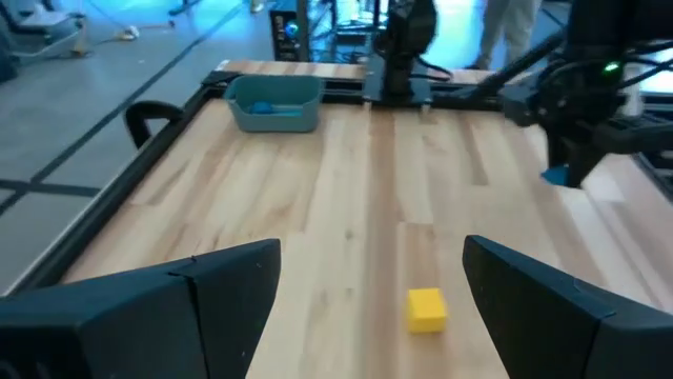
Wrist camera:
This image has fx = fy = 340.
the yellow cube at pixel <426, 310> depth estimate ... 31 cm.
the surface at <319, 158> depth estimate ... 52 cm.
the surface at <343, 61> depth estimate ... 258 cm.
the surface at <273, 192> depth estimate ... 46 cm.
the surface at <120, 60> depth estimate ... 297 cm.
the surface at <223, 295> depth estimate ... 7 cm.
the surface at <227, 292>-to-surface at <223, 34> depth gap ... 337 cm.
